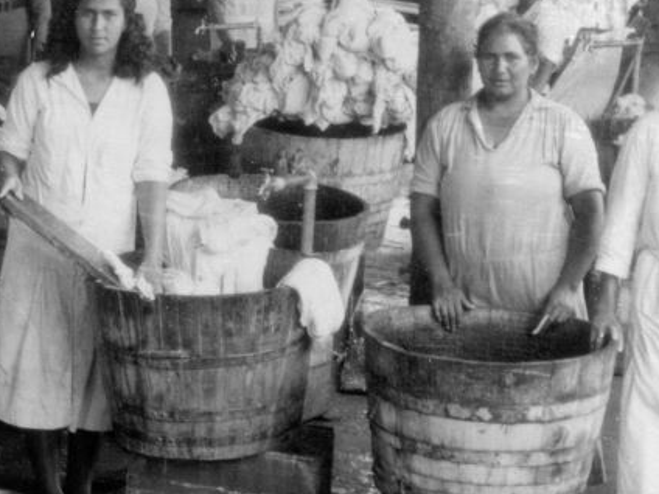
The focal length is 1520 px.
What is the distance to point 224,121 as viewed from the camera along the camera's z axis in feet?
25.3

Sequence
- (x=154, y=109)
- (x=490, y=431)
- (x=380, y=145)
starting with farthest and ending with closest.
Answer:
(x=380, y=145) → (x=154, y=109) → (x=490, y=431)

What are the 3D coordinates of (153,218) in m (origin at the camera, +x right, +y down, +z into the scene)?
(-0.60, -0.10, 5.14)

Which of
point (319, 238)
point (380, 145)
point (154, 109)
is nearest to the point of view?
point (154, 109)

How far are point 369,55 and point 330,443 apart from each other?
2.91m

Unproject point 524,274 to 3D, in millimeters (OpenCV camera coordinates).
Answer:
(648, 90, 5098)

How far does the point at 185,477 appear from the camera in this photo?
16.4ft

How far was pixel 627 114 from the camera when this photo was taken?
9090 mm

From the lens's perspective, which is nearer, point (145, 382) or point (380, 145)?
point (145, 382)

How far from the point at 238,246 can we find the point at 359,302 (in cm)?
286

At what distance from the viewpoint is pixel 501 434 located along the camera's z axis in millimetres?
4318

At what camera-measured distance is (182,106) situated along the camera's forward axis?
27.4 ft

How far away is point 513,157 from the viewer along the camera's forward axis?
5036 mm

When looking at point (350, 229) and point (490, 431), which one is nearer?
point (490, 431)

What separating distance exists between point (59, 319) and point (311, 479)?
1024 millimetres

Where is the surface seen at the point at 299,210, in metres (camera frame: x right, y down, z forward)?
(-0.14, -0.17, 7.07)

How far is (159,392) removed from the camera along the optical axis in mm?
4728

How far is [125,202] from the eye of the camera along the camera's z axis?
516 centimetres

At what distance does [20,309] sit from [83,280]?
0.24 meters

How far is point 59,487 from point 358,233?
180cm

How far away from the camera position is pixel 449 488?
4.42m

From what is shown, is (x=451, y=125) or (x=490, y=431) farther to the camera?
(x=451, y=125)

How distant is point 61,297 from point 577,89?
21.4 feet
